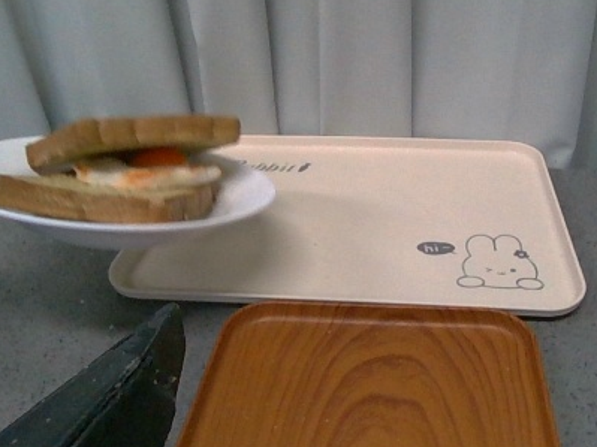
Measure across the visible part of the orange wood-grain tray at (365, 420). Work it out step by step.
Actual size ≈ 22.3 cm
Edges: (187, 419), (552, 419)
Size in pixels = 552 − 187 = 365 px
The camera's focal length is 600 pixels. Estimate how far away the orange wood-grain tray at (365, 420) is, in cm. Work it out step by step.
Distance = focal length × actual size / size in pixels = 600 × 22.3 / 365 = 36.7 cm
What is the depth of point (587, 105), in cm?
63.2
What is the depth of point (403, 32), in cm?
59.3
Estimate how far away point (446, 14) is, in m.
0.586
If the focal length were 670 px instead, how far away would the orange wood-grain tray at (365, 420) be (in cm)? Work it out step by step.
Distance = focal length × actual size / size in pixels = 670 × 22.3 / 365 = 40.9 cm
